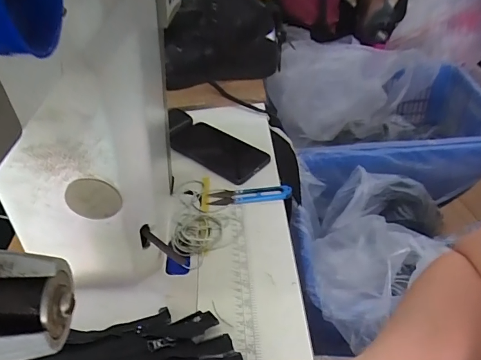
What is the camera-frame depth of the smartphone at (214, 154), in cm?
61.8
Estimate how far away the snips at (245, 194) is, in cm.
54.4
